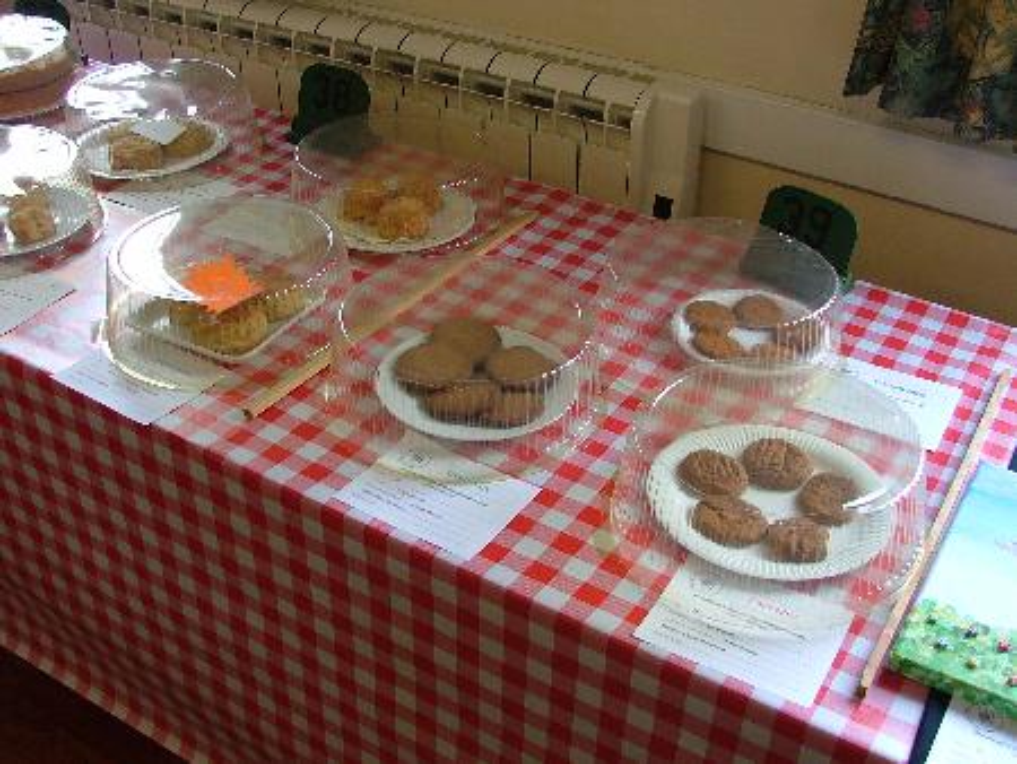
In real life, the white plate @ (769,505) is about 0.18 m long.
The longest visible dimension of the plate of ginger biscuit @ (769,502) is 0.19 m.
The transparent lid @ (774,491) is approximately 0.23 m in width.
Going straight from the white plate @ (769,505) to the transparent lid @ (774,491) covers 0.02 m.
